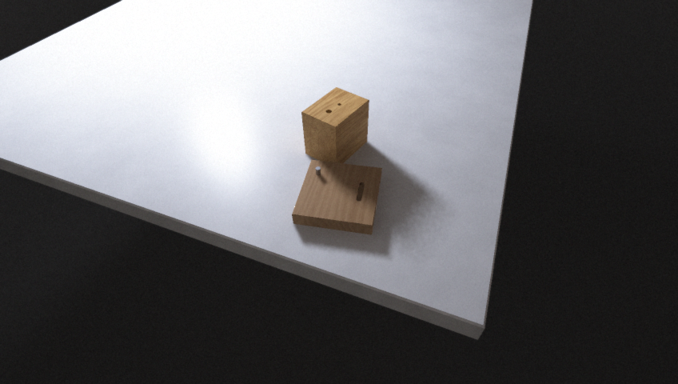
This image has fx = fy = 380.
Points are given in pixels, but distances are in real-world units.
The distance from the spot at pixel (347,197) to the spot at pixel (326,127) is 4 inches.
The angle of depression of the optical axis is 47 deg.
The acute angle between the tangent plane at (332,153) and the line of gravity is 0 deg.
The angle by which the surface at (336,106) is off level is 1 deg.
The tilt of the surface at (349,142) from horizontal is 90 deg.
